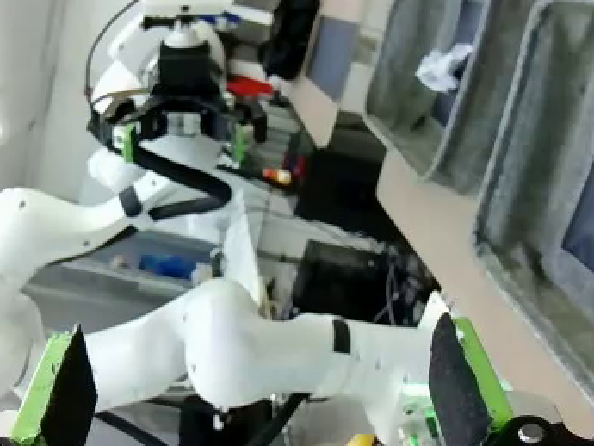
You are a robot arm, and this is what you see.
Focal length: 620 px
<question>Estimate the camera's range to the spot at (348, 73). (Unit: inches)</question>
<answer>Approximately 69 in.</answer>
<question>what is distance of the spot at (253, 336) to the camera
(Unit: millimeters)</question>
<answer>The spot at (253, 336) sits about 802 mm away.</answer>
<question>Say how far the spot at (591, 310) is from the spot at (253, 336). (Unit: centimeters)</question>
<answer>Approximately 46 cm.</answer>
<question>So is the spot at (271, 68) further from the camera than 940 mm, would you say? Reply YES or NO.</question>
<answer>YES.</answer>
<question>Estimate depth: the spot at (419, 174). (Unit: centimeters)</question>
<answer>Estimated at 63 cm.</answer>
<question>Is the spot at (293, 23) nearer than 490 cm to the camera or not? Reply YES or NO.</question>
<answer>YES.</answer>
